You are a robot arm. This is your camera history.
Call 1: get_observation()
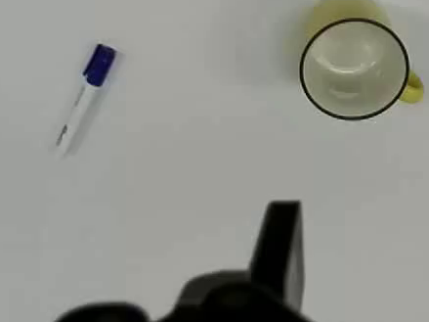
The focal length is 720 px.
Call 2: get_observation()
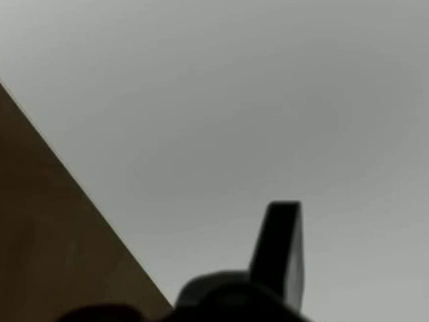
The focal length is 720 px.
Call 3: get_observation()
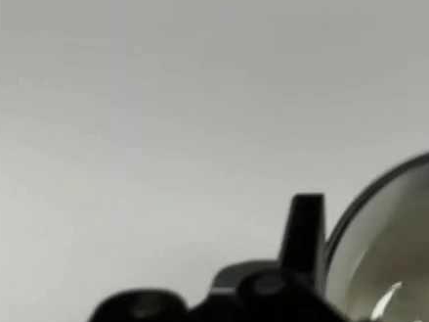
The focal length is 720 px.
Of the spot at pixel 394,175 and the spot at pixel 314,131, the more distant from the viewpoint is the spot at pixel 314,131.
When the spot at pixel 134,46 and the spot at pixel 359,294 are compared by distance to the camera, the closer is the spot at pixel 359,294.
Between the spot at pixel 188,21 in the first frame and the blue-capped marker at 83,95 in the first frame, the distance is 0.13 meters.
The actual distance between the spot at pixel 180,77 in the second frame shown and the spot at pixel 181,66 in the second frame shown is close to 0.01 meters.
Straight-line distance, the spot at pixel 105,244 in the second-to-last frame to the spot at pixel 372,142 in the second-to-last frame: 1.01 meters.
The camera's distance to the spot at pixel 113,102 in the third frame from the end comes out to 0.75 meters.
